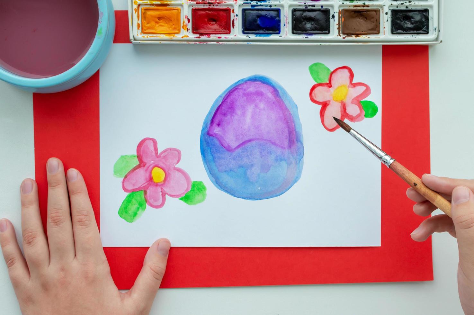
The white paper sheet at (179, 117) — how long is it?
8.9 in
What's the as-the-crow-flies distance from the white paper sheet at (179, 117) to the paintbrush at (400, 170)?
6.3 in
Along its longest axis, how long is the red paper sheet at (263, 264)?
11.3 in
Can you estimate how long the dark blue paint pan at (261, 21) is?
1.1 in
